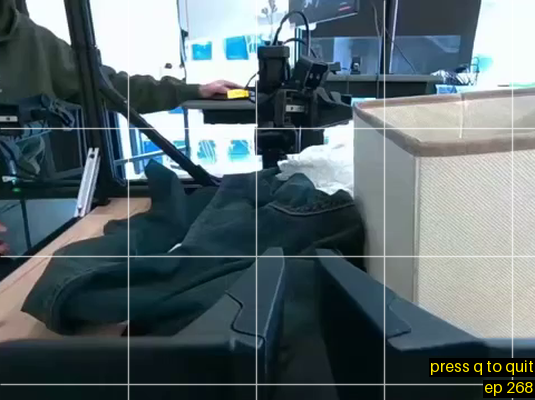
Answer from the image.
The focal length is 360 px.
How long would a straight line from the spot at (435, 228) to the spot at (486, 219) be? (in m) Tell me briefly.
Somewhere around 0.031 m.

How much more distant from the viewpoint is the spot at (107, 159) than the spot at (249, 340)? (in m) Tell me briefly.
Approximately 0.680 m.

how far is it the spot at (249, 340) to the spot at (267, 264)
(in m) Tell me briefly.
I get 0.036 m.

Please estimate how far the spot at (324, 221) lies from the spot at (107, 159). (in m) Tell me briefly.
About 0.529 m, straight-line.

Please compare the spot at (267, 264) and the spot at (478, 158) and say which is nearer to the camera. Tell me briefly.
The spot at (267, 264), by the look of it.

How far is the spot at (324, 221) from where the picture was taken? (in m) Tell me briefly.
0.398 m from the camera.

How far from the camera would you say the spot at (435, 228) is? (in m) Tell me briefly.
It's roughly 0.233 m from the lens.

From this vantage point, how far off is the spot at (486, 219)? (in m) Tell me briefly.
Its depth is about 0.229 m.

